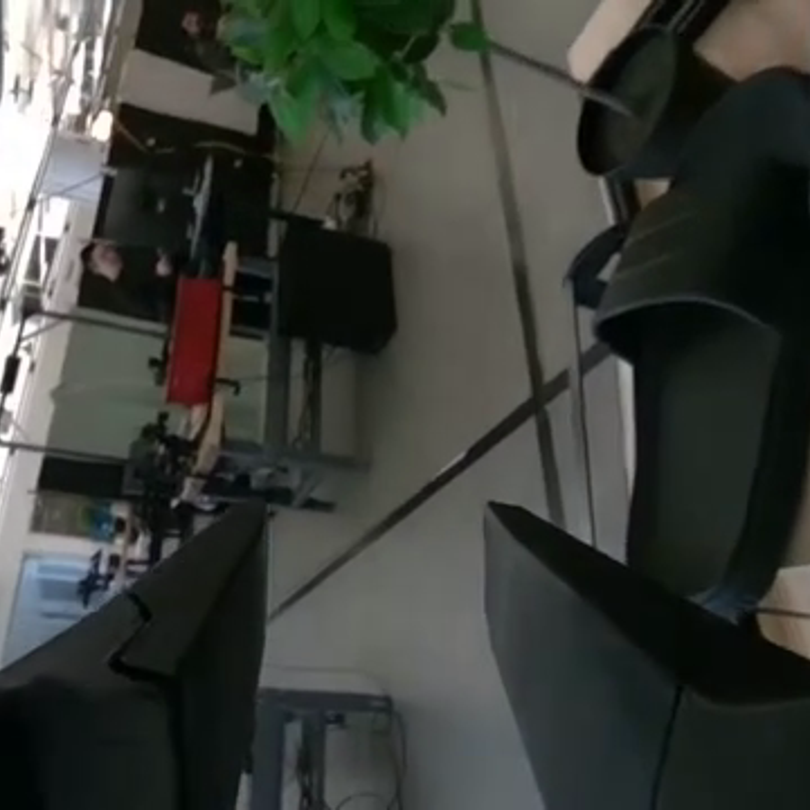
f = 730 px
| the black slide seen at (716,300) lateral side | right |
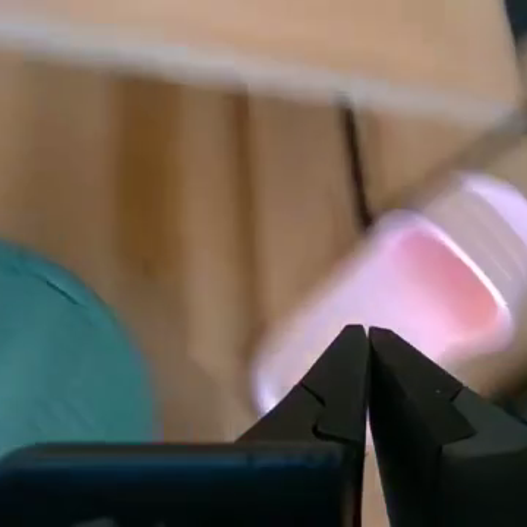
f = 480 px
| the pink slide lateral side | right |
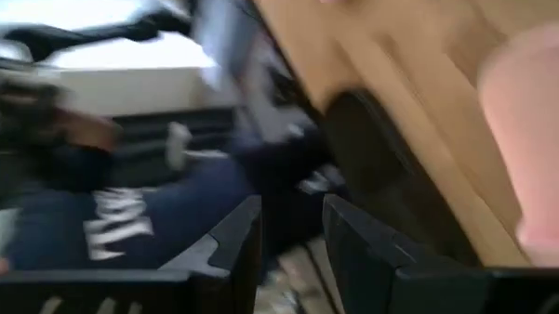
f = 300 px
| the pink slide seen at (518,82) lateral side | right |
